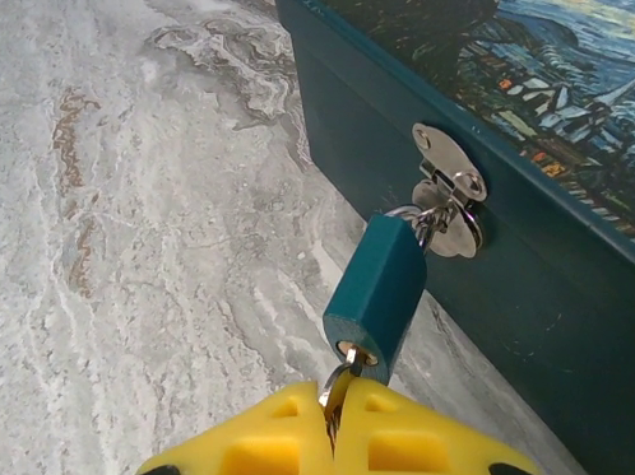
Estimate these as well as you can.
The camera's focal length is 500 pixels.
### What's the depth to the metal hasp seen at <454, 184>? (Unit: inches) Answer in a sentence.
The camera sees the metal hasp seen at <454, 184> at a depth of 4.2 in.

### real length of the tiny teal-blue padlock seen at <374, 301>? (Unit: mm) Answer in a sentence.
The longest measurement of the tiny teal-blue padlock seen at <374, 301> is around 25 mm.

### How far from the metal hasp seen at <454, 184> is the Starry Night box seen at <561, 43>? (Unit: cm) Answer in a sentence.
The segment joining the Starry Night box seen at <561, 43> and the metal hasp seen at <454, 184> has a length of 3.8 cm.

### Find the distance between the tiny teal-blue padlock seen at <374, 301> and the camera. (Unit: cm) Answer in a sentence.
Along the camera's viewing axis, the tiny teal-blue padlock seen at <374, 301> is 8.8 cm out.

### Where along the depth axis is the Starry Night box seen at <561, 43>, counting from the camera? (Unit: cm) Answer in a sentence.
Looking through the camera, the Starry Night box seen at <561, 43> is about 10.6 cm away.

